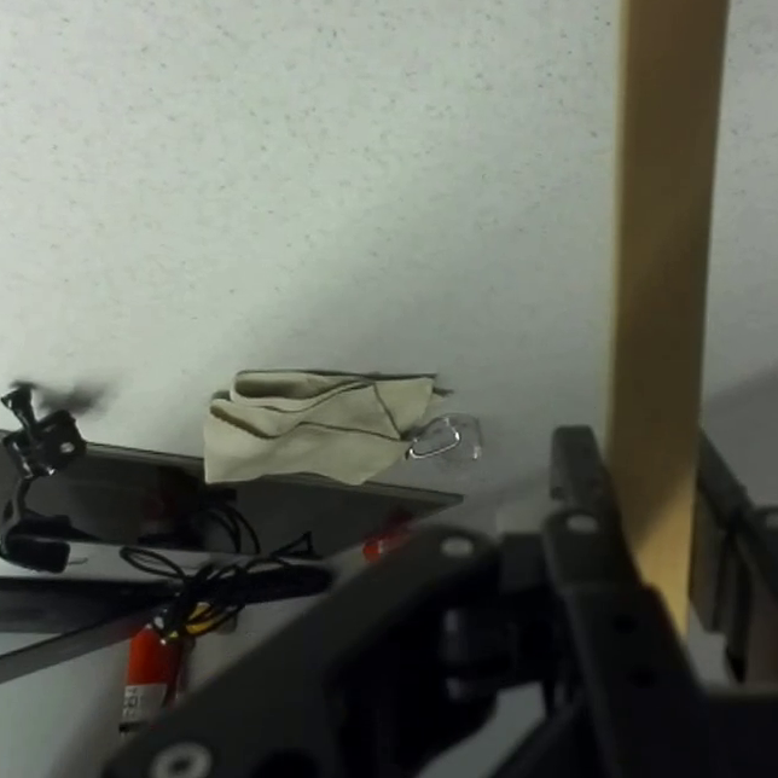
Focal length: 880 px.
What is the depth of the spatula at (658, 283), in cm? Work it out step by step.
True size ≈ 1.3 cm
Endpoints: (614, 282), (706, 285)
Size in pixels = √((706 − 614)² + (285 − 282)²) = 92 px
Distance = focal length × true size ÷ size in pixels = 880 × 1.3 ÷ 92 = 12.4 cm
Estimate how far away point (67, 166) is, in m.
0.378
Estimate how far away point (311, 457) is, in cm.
66.1
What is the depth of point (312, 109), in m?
0.355
